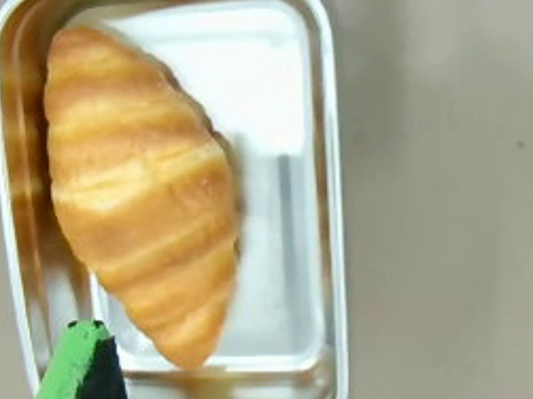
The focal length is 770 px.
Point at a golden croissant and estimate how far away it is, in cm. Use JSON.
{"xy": [143, 183], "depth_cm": 27.7}
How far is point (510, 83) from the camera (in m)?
0.31
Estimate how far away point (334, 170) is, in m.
0.28
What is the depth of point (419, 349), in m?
0.33
